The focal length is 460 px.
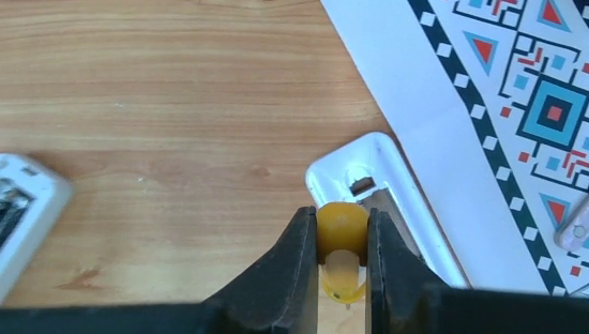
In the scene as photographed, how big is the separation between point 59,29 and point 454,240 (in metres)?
0.24

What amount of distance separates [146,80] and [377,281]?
199 millimetres

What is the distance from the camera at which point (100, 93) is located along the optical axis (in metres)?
0.25

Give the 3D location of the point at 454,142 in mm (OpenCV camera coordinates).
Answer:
(84, -13, 233)

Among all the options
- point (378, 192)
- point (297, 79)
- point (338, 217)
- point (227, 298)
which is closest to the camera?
point (227, 298)

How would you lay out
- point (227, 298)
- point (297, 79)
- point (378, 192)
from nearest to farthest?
1. point (227, 298)
2. point (378, 192)
3. point (297, 79)

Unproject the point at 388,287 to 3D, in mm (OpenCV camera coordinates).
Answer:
(18, 22, 84)

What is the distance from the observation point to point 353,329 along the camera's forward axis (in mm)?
247

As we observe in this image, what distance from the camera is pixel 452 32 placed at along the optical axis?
233 millimetres

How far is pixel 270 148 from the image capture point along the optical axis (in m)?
0.25

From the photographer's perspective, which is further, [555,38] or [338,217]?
[555,38]

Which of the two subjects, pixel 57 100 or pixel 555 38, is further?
pixel 57 100

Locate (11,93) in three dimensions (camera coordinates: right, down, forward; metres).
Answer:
(-0.148, -0.038, 0.255)

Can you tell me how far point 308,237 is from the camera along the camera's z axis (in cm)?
11.8

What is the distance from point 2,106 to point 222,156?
0.12m

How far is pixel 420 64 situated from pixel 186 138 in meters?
0.13

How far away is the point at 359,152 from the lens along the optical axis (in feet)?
0.73

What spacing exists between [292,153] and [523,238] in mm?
132

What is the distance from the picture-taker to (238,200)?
249 millimetres

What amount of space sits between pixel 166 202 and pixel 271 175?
0.06 m

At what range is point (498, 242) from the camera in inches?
9.32

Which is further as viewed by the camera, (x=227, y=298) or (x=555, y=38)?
(x=555, y=38)

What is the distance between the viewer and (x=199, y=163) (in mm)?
249
